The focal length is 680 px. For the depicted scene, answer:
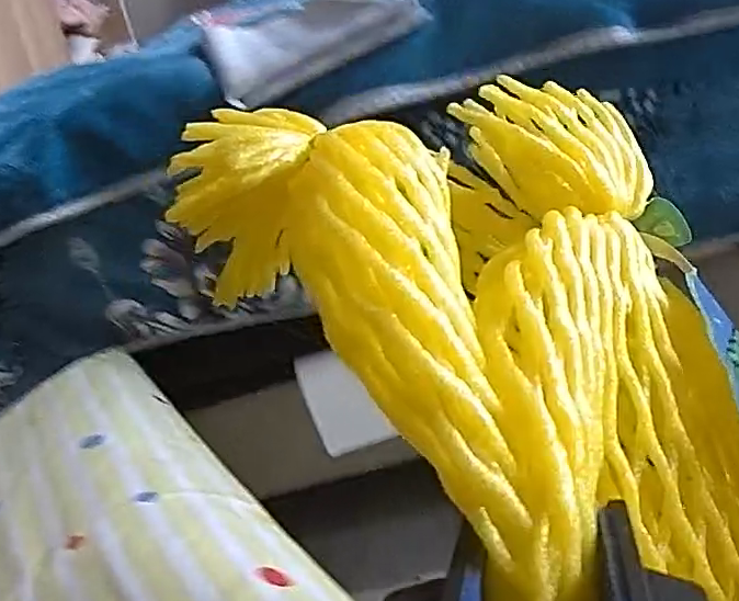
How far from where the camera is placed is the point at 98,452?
372mm

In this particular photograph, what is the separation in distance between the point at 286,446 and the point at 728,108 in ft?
1.647

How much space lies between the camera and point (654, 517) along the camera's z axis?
0.368 ft

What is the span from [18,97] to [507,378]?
1.992ft

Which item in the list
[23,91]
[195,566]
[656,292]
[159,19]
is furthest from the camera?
[159,19]

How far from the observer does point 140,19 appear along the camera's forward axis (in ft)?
7.711

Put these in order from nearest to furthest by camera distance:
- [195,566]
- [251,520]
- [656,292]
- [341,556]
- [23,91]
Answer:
1. [656,292]
2. [195,566]
3. [251,520]
4. [23,91]
5. [341,556]

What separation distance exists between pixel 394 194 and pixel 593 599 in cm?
7.5

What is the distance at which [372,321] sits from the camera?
0.107 meters

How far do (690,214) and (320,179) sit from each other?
0.485 meters

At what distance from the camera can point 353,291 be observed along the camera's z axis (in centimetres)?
10.9

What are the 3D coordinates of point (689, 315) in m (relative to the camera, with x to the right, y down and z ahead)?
(0.066, 0.002, 0.129)

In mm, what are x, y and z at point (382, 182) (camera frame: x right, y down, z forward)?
(2, -21, 119)

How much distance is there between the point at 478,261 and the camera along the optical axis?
139 millimetres

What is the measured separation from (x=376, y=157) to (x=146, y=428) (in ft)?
1.089

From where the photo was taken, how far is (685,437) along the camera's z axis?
11.8 cm

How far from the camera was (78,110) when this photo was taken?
494 mm

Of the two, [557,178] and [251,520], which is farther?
[251,520]

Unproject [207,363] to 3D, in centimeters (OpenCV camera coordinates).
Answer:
(-15.0, 5.4, 60.8)

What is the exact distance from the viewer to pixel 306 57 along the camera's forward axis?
1.478 ft

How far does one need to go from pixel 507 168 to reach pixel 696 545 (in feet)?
0.300

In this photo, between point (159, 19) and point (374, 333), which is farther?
point (159, 19)

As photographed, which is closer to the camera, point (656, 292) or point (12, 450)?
point (656, 292)
